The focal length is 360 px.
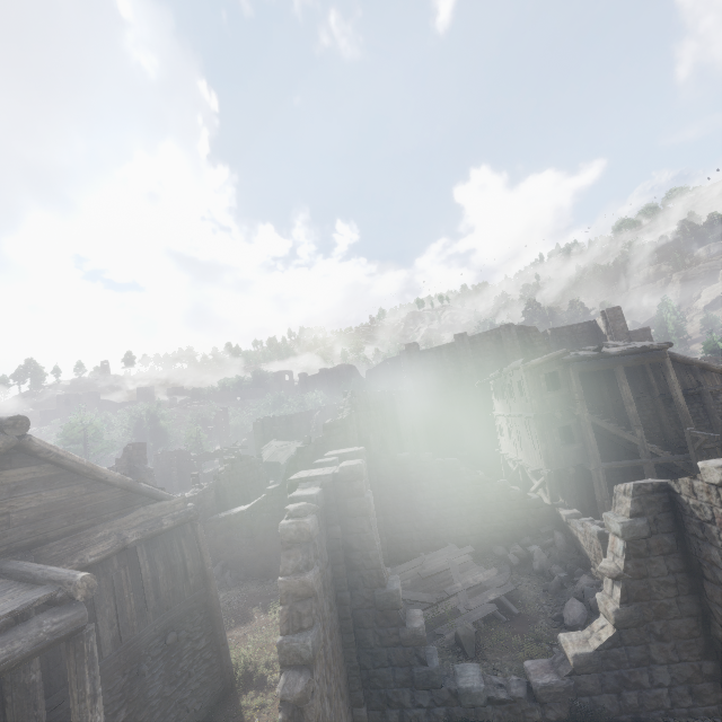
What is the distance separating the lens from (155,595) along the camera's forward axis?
9.76 meters

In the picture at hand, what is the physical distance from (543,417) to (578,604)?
342 inches

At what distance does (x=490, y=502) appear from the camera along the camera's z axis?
18.1 metres

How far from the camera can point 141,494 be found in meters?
10.2

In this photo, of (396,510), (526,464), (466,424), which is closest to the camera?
(396,510)

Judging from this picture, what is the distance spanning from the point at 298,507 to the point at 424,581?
30.0 feet

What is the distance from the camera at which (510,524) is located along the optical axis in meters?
17.8

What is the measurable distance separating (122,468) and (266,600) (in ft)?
43.7

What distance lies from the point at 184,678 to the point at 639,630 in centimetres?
1183

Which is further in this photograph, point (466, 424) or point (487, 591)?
point (466, 424)

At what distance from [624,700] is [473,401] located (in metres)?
26.5

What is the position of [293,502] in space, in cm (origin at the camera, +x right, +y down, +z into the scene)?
(-168, 355, 905)

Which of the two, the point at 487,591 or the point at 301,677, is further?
the point at 487,591

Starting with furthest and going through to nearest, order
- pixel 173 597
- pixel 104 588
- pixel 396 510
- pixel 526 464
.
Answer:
pixel 526 464
pixel 396 510
pixel 173 597
pixel 104 588

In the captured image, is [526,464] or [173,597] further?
[526,464]

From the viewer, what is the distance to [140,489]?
10.1m

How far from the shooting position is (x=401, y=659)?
9.33 metres

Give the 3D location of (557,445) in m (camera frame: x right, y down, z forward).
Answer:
(10.06, 4.30, 18.45)

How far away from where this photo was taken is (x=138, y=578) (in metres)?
9.47

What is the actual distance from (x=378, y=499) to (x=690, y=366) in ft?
61.3

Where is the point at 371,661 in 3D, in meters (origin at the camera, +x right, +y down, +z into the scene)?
(0.28, 7.85, 9.43)

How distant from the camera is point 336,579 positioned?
9.59m

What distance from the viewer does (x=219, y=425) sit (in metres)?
62.7
